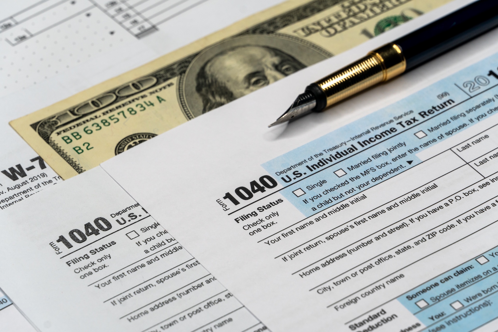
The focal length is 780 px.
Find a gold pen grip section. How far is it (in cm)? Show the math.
Pixel: (364, 73)
Edge pixels: (324, 92), (403, 55)
Size in the image = sqrt((403 - 324)^2 + (92 - 55)^2) = 87 px
True size: about 2.8 cm
Depth = focal length * true size / size in the image = 780 * 2.8 / 87 = 25.1 cm
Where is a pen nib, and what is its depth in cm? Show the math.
Pixel: (298, 108)
Edge pixels: (268, 127), (314, 96)
Size in the image = sqrt((314 - 268)^2 + (127 - 96)^2) = 55 px
True size: about 1.7 cm
Depth = focal length * true size / size in the image = 780 * 1.7 / 55 = 24.1 cm
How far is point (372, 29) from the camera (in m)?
0.272
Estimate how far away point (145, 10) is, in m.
0.283
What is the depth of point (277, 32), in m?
0.273
